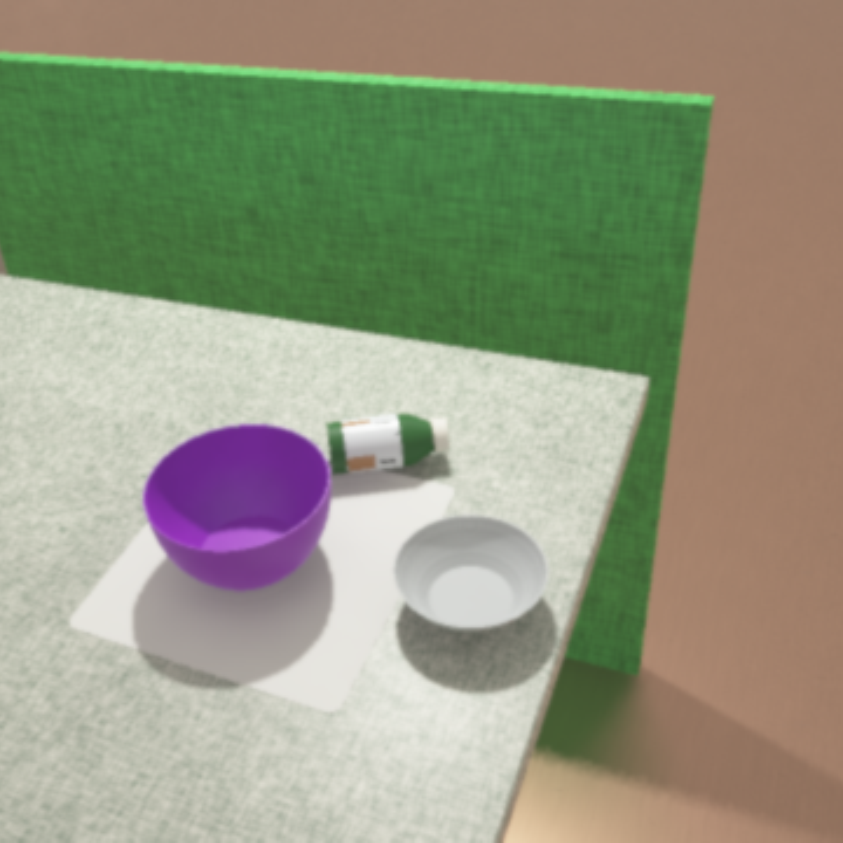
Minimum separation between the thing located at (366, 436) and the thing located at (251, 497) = 4 centimetres
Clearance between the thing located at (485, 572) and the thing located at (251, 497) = 6 centimetres
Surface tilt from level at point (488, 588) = 0°
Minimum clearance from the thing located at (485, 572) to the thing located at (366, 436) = 10 centimetres
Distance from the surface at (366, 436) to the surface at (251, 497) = 12 centimetres
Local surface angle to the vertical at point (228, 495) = 35°
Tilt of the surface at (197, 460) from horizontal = 81°
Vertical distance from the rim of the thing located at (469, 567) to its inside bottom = 3 centimetres
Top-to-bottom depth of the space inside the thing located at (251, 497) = 8 centimetres
